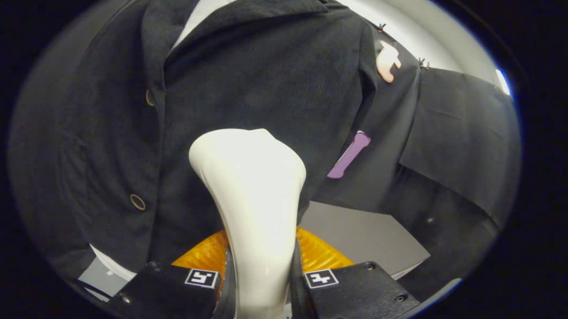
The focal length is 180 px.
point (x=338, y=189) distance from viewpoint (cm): 87.2
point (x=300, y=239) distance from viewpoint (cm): 11.4
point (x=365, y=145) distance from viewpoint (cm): 79.1
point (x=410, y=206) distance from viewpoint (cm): 73.5
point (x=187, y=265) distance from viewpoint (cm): 7.0
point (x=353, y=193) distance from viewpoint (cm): 88.4
